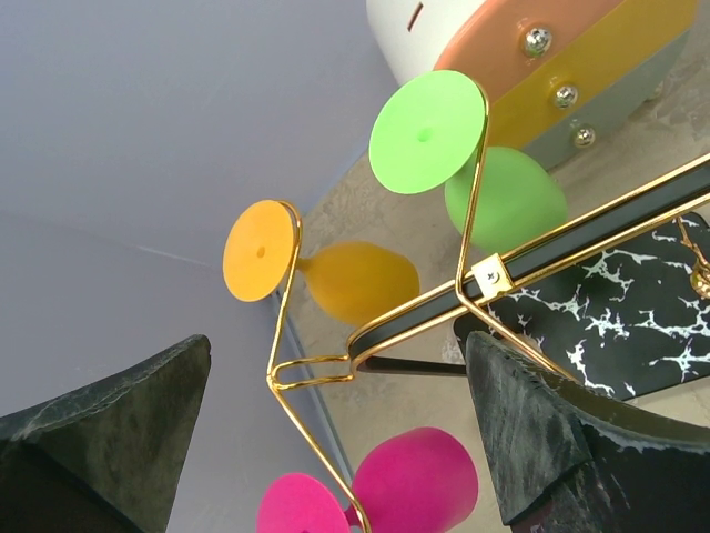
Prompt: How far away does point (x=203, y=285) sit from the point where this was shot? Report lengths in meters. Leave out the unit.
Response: 0.703

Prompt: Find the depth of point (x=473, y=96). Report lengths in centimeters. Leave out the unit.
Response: 23.3

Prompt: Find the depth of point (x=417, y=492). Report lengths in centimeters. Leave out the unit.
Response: 30.5

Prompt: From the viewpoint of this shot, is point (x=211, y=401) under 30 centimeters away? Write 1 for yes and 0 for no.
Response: 0

